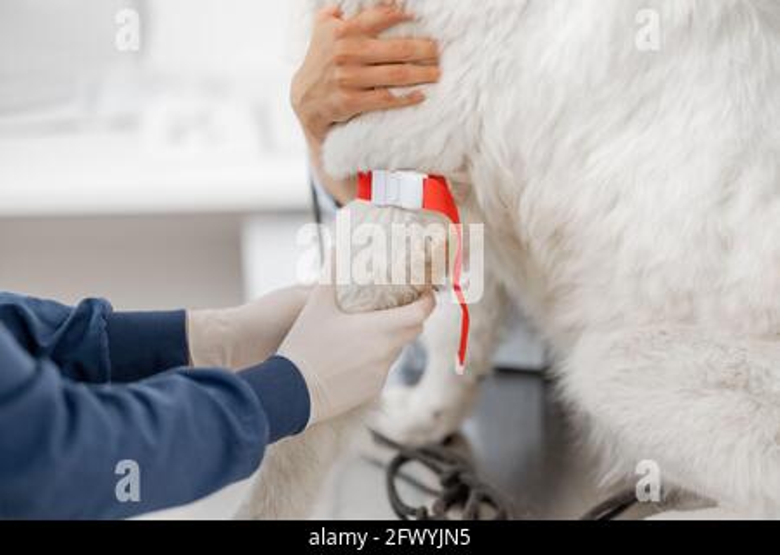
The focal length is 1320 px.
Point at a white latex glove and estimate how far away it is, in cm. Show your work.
Pixel: (349, 349)
Opposite edges: (304, 377), (434, 299)
Apparent span = sqrt((434 - 304)^2 + (377 - 299)^2) = 152 px
Real span ≈ 13.5 cm
Distance from the camera = focal length * real span / apparent span = 1320 * 13.5 / 152 = 117.2 cm
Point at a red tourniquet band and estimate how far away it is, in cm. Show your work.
Pixel: (451, 212)
Opposite edges: (371, 172), (465, 366)
Apparent span = sqrt((465 - 371)^2 + (366 - 172)^2) = 216 px
Real span ≈ 19.8 cm
Distance from the camera = focal length * real span / apparent span = 1320 * 19.8 / 216 = 121.0 cm
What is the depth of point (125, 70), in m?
1.83
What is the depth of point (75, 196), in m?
1.56
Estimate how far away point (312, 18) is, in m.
1.25
